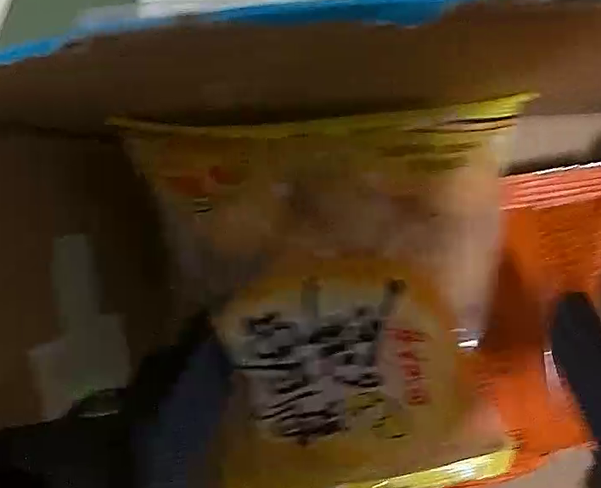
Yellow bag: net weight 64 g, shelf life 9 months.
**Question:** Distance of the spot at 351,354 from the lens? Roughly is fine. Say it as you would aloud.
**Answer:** Twelve centimetres

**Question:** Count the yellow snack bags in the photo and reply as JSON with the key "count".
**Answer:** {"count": 1}

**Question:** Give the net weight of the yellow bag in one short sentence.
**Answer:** The yellow bag has a net weight of 64 g.

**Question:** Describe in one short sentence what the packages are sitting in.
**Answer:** The packages are inside a brown cardboard box.

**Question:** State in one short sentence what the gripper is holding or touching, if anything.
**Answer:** The gripper's dark left finger appears to be against the yellow bag, but the image is too blurry to tell whether it is gripping it.

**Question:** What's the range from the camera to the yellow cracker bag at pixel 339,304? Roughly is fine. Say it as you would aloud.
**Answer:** Twelve centimetres

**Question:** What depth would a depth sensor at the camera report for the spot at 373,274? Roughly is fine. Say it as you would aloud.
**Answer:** Twelve centimetres

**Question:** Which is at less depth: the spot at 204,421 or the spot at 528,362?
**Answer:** The spot at 204,421

